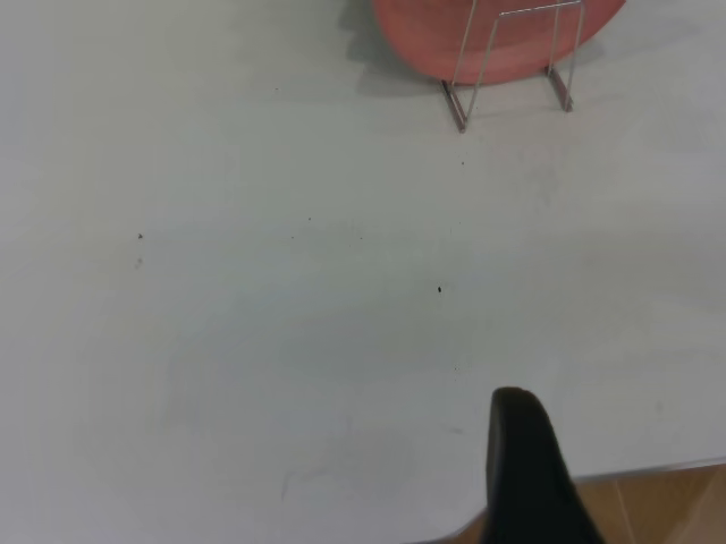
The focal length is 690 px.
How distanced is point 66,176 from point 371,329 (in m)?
0.262

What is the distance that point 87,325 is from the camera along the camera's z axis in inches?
18.44

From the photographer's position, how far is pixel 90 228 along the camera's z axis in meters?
0.504

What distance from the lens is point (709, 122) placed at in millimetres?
533

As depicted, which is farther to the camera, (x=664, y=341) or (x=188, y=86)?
(x=188, y=86)

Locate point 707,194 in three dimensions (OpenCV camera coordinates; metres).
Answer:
(0.241, -0.062, 0.503)

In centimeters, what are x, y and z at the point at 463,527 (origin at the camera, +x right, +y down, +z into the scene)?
(5.3, 14.2, 40.2)

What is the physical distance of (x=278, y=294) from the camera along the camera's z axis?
47.5 centimetres

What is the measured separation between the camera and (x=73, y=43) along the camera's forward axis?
23.15 inches

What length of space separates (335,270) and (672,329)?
0.225 meters

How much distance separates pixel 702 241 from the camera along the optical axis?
1.591 ft

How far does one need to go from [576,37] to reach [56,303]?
42.4 centimetres

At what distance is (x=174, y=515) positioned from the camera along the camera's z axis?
1.344ft

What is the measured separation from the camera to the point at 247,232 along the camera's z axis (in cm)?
49.9

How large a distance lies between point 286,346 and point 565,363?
0.593 ft

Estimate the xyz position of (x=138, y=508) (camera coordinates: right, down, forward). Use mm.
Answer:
(-136, 134, 412)

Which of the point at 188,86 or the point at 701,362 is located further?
the point at 188,86

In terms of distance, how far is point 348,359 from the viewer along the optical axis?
17.76 inches

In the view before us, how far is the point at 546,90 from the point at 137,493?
0.414 meters

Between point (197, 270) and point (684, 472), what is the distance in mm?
336
